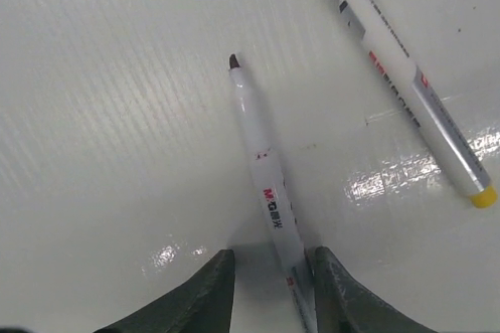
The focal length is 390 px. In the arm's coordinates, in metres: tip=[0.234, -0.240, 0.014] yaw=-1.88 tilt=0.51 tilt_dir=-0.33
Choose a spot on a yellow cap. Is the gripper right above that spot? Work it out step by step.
Yellow cap: pixel (486, 198)
Going straight down, the gripper lands at: (274, 255)
Offset right in the picture ≈ 0.074 m
Offset up in the picture ≈ 0.026 m
Picture right, in the arm's axes = (cos(yaw), sin(yaw)) = (cos(-1.88), sin(-1.88)) = (-0.304, -0.953)
Picture up, in the arm's axes = (-sin(yaw), cos(yaw)) = (0.953, -0.304)
Move = offset right × picture right + offset up × picture up = 0.074 × (-0.304, -0.953) + 0.026 × (0.953, -0.304) = (0.002, -0.078) m
Target = tip + move = (0.234, -0.240) + (0.002, -0.078) = (0.236, -0.318) m
Distance to move = √(0.002² + (-0.078)²) = 0.078 m
Lined up (within 0.02 m)? 0.078 ≥ 0.02, so no
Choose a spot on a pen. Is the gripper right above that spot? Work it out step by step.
Pen: pixel (358, 9)
Going straight down, the gripper lands at: (274, 255)
Offset right in the picture ≈ 0.026 m
Offset up in the picture ≈ 0.084 m
Picture right, in the arm's axes = (cos(yaw), sin(yaw)) = (cos(-1.88), sin(-1.88)) = (-0.304, -0.953)
Picture up, in the arm's axes = (-sin(yaw), cos(yaw)) = (0.953, -0.304)
Move = offset right × picture right + offset up × picture up = 0.026 × (-0.304, -0.953) + 0.084 × (0.953, -0.304) = (0.072, -0.050) m
Target = tip + move = (0.234, -0.240) + (0.072, -0.050) = (0.306, -0.290) m
Distance to move = √(0.072² + (-0.050)²) = 0.088 m
Lined up (within 0.02 m)? 0.088 ≥ 0.02, so no
